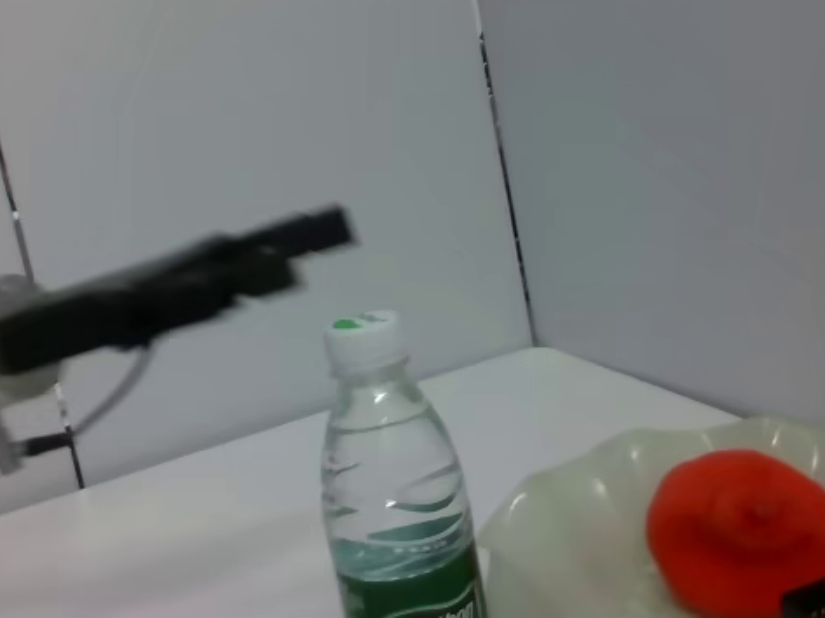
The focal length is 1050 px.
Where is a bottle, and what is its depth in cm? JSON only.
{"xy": [398, 522], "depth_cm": 41.5}
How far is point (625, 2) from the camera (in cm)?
73.3
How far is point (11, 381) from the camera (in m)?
0.47
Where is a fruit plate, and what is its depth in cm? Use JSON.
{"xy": [564, 538], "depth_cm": 52.7}
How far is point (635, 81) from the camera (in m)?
0.74
